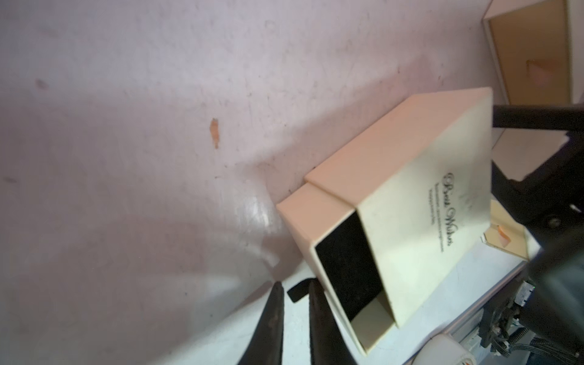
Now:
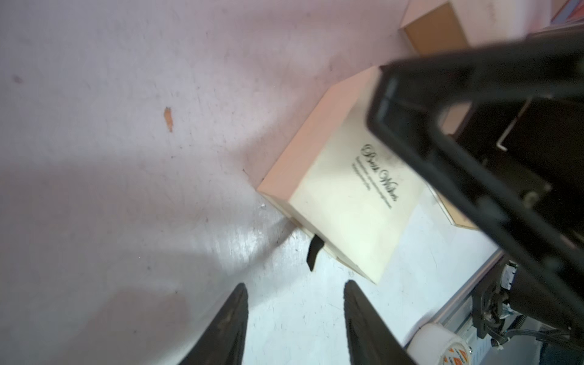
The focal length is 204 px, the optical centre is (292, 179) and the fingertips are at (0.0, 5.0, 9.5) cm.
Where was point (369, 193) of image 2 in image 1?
[431, 228]
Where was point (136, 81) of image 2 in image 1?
[180, 86]
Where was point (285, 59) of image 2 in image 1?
[350, 58]
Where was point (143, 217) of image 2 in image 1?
[182, 243]
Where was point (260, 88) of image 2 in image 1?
[318, 94]
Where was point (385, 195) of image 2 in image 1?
[443, 236]
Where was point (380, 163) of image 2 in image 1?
[452, 199]
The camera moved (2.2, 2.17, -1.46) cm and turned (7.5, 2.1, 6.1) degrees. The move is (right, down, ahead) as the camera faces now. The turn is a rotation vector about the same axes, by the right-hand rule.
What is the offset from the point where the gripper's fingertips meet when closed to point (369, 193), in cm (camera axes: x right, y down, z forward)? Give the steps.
Match in image 1: (431, 228)
Lens distortion: small
Without the rotation = (431, 228) rotated by (-7.5, -2.1, -6.1) degrees = (431, 241)
Shift in x = 431 - 369 = 62 px
Pixels from centre = 431 - 292 = 139 px
Depth = (focal length * move right - pixels from centre * move ahead) / shift = (204 * 2.2 - 139 * (-1.46)) / 62 = (448.8 - (-202.94)) / 62 = 651.74 / 62 = 10.5 cm
Right of the camera = (x - centre x) * depth / focal length = (369 - 292) * 10.5 / 204 = 4.0 cm
Down from the camera = (y - centre y) * depth / focal length = (193 - 179) * 10.5 / 204 = 0.7 cm
Offset = (right, down, depth) - fingertips = (4.0, 0.7, 10.5) - (0.0, 5.0, 9.5) = (4.0, -4.3, 1.0) cm
Between the fingers? no
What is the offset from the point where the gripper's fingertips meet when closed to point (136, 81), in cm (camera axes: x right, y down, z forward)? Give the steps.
Match in image 1: (180, 86)
Lens distortion: small
Without the rotation = (180, 86) rotated by (-7.5, -2.1, -6.1) degrees = (168, 127)
Shift in y = 127 - 81 = 46 px
Pixels from centre = 127 - 179 = -52 px
Depth = (focal length * move down - pixels from centre * move ahead) / shift = (204 * 2.17 - (-52) * (-1.46)) / 46 = (442.68 - 75.92) / 46 = 366.76 / 46 = 8.0 cm
Right of the camera ≈ -6.1 cm
Down from the camera ≈ -3.6 cm
Offset = (right, down, depth) - fingertips = (-6.1, -3.6, 8.0) - (0.0, 5.0, 9.5) = (-6.1, -8.6, -1.5) cm
Between the fingers? no
